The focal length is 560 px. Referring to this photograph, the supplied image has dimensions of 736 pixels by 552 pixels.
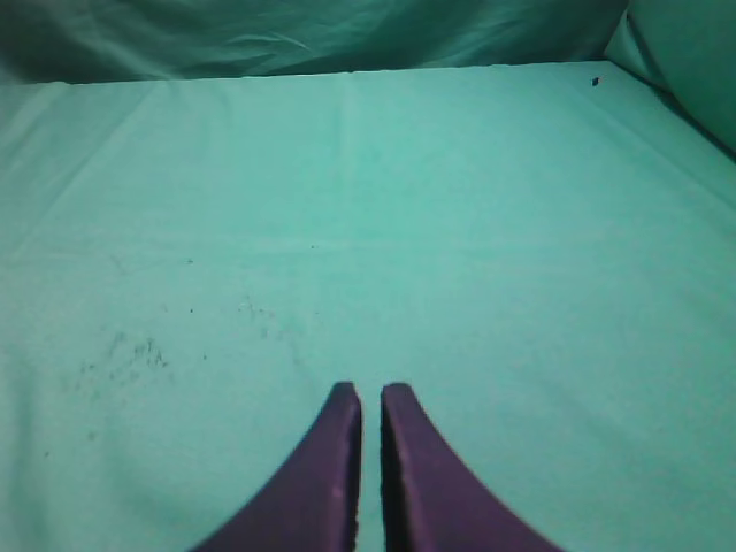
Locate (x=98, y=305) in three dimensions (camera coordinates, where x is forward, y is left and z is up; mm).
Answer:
(367, 176, -32)

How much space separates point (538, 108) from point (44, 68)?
0.625 m

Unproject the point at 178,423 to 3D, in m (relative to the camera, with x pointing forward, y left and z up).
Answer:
(0.289, 0.097, -0.086)

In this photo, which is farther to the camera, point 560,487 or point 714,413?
point 714,413

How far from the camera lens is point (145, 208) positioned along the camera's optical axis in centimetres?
45.9

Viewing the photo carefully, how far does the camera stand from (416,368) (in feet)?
1.013

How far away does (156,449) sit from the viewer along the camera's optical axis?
27.7 cm

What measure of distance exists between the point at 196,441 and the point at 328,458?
0.220 metres

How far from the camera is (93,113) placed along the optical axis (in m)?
0.627

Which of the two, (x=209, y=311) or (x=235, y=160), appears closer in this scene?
(x=209, y=311)

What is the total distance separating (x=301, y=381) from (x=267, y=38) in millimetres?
515

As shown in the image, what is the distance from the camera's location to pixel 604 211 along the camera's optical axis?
41.9 centimetres

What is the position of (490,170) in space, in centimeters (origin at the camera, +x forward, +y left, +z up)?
(47.6, -10.1, 7.1)

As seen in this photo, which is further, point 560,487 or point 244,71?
point 244,71

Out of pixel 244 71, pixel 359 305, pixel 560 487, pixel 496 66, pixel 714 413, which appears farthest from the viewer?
pixel 244 71

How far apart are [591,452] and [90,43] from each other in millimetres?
734

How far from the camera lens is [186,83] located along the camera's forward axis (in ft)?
2.246

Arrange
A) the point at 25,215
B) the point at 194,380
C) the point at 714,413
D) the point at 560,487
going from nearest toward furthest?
the point at 560,487 < the point at 714,413 < the point at 194,380 < the point at 25,215

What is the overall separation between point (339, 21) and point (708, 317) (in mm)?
517

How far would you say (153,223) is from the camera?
44.1 cm

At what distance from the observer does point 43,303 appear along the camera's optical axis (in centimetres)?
37.2

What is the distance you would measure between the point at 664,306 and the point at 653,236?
0.073 m

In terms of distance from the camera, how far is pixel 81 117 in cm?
62.0
